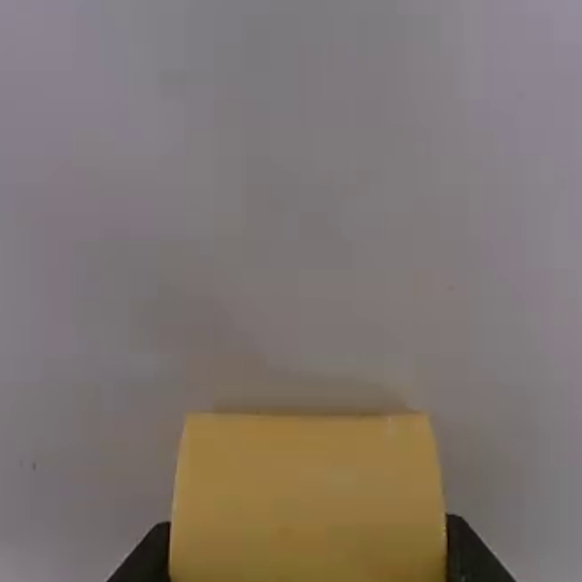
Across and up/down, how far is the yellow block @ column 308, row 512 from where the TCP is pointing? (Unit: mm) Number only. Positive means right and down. [0, -18]
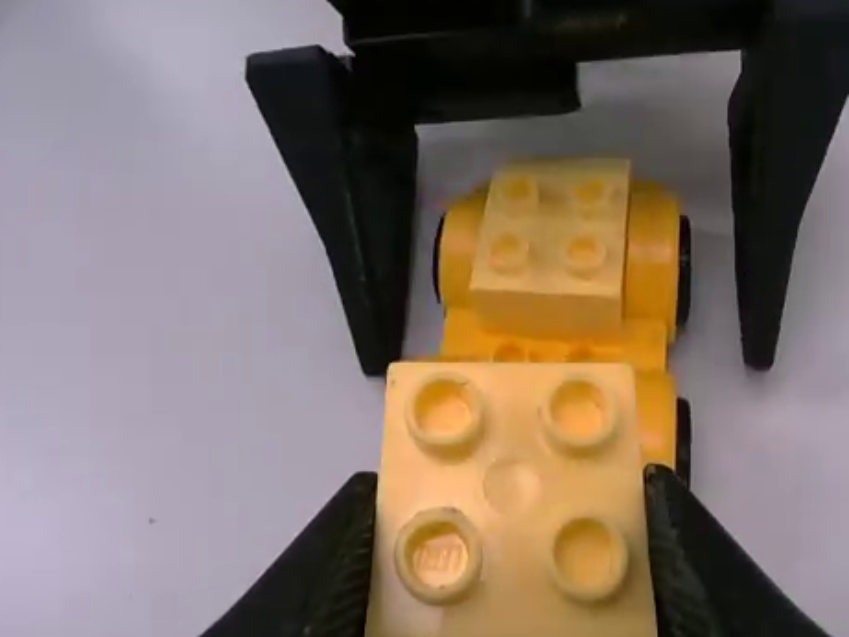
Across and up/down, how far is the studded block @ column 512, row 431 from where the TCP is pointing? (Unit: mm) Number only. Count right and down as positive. [0, -13]
